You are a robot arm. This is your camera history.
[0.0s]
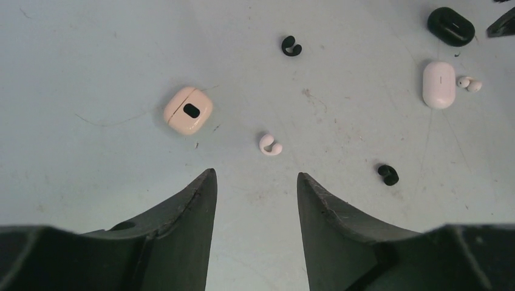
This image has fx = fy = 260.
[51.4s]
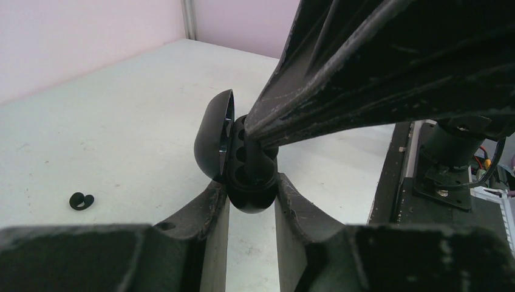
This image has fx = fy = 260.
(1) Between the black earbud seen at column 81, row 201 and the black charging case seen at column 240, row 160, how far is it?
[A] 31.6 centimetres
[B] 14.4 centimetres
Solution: [A] 31.6 centimetres
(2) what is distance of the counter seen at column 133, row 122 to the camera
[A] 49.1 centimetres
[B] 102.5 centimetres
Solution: [A] 49.1 centimetres
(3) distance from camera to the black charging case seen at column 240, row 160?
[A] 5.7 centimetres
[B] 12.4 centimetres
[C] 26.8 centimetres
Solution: [B] 12.4 centimetres
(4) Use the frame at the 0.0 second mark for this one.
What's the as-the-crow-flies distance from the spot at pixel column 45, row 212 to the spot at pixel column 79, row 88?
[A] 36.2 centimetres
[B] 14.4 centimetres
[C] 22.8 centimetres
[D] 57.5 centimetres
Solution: [B] 14.4 centimetres
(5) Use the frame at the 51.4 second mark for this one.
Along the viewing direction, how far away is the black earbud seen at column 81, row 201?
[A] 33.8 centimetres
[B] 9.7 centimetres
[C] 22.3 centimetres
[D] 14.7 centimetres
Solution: [A] 33.8 centimetres
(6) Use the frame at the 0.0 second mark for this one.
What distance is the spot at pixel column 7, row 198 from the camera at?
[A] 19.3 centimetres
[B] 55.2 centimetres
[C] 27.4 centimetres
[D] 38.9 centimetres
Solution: [C] 27.4 centimetres
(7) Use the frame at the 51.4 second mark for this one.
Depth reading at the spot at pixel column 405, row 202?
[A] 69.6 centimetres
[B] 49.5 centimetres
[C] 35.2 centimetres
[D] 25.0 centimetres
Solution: [C] 35.2 centimetres
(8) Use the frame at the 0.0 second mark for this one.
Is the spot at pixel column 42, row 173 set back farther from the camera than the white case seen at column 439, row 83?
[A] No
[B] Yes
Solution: [A] No
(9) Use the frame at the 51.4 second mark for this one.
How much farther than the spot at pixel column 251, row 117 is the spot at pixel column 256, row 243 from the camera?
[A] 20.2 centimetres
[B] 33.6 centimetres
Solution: [A] 20.2 centimetres
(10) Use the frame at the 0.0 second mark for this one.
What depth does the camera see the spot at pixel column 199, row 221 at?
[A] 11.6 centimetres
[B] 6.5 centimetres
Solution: [A] 11.6 centimetres
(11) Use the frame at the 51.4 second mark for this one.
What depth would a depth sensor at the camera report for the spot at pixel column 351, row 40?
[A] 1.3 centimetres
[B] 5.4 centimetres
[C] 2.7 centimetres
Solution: [B] 5.4 centimetres
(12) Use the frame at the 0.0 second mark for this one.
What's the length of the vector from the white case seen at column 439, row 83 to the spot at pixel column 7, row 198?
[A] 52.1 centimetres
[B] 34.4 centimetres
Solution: [A] 52.1 centimetres
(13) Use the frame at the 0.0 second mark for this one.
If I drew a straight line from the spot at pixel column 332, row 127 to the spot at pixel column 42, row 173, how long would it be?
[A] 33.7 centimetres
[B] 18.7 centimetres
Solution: [A] 33.7 centimetres
